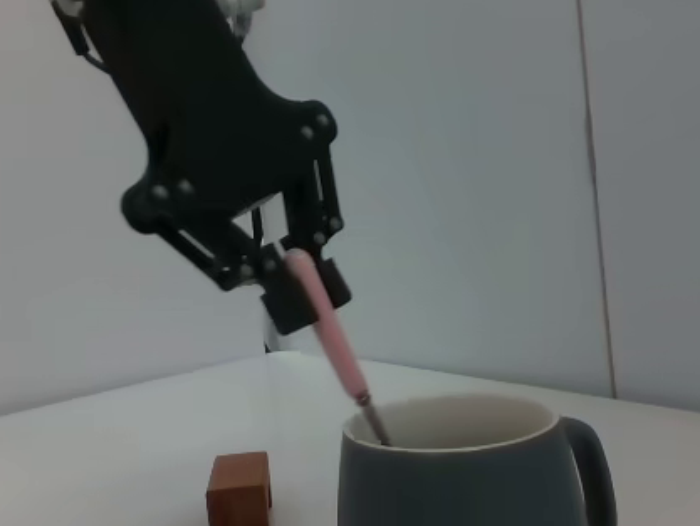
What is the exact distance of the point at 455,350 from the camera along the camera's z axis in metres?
0.836

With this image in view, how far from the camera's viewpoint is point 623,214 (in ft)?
2.263

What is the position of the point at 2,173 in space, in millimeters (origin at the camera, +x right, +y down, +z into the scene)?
(-295, -76, 854)

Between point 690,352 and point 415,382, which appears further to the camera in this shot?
point 415,382

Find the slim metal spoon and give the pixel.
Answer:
(339, 358)

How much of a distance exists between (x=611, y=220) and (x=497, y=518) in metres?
0.413

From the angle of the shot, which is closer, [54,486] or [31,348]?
[54,486]

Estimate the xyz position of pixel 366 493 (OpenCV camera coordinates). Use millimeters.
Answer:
(5, 75, 334)

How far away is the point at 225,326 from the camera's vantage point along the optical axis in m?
0.991

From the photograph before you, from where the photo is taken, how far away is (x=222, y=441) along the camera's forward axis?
27.59 inches

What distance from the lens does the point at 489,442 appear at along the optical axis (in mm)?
389

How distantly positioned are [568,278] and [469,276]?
3.84 inches

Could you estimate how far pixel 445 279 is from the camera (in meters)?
0.831

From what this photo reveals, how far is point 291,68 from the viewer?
3.086ft

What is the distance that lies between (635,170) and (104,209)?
1.547 ft

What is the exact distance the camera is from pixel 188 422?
0.764 meters

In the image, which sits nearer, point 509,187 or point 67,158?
point 509,187

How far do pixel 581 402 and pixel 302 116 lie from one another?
0.431 m
